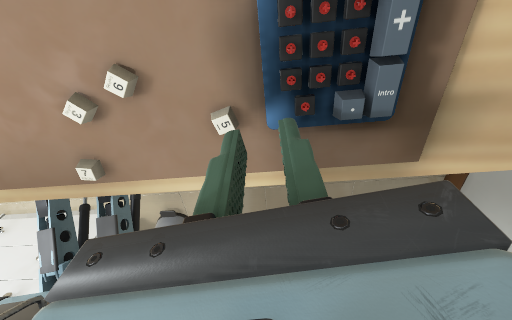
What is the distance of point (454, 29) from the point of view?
15.3 centimetres

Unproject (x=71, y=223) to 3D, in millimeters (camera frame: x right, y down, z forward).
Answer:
(-593, 204, 743)

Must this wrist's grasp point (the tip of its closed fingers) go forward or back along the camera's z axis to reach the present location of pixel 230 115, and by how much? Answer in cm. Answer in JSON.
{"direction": "forward", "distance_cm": 2.8}

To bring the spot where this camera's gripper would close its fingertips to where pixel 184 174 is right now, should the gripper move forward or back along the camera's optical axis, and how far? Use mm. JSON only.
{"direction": "forward", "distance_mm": 73}

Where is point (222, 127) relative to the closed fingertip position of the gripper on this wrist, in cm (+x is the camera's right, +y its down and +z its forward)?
(-3.0, -1.1, 3.0)

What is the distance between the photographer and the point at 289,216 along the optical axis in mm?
63

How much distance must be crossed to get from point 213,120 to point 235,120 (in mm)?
18

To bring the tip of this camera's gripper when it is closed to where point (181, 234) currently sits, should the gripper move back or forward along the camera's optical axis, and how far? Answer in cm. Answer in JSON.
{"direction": "back", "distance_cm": 8.4}

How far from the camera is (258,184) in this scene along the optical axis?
9.51 inches

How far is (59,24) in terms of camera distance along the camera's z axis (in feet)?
0.51

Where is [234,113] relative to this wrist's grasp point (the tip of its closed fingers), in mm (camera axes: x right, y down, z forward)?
(-21, -23, 36)

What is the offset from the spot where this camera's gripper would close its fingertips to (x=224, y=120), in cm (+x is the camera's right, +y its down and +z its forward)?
(-2.8, -1.6, 2.7)

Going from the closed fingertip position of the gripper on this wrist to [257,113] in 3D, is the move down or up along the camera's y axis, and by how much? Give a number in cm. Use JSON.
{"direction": "up", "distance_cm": 2.3}

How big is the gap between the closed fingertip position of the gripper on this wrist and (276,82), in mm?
40

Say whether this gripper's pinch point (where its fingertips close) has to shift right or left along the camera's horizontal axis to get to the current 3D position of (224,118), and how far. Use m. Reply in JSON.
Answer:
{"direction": "left", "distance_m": 0.028}

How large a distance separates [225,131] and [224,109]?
0.02 meters

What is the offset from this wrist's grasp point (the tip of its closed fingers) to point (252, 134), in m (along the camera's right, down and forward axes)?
(-0.007, -0.007, 0.047)

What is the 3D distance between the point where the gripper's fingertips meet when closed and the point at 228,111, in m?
0.04

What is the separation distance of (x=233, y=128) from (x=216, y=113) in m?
0.02

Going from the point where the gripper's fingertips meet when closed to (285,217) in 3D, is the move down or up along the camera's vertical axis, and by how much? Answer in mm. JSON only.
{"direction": "down", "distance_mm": 31}
